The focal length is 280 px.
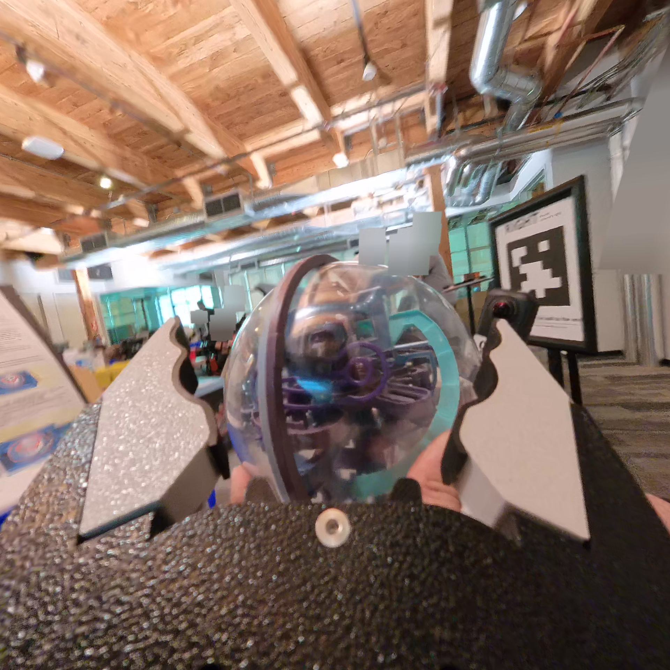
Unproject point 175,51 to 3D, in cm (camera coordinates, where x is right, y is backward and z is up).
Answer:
(-137.9, -242.8, 244.6)

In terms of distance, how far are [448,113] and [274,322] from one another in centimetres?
465.5

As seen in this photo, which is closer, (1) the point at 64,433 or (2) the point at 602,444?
(2) the point at 602,444

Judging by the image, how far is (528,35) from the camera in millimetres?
2782

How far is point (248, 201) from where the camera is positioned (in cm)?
398.9

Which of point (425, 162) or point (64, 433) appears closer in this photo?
point (64, 433)

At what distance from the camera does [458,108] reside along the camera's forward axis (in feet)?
11.748

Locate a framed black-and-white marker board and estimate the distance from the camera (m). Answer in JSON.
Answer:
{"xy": [543, 268], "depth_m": 0.575}

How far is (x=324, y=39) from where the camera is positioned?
8.315 ft

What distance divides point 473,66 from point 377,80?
1.319m

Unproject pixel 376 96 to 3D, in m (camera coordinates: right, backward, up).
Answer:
(0.488, -3.315, 2.817)

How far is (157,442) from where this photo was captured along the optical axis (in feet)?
0.226

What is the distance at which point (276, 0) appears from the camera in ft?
7.077

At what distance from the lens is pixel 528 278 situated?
0.615 meters

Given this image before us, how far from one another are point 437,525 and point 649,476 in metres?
2.152

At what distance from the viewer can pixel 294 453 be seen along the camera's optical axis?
11.8 cm

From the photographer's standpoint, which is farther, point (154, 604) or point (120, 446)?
point (120, 446)

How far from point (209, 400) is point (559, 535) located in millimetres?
725
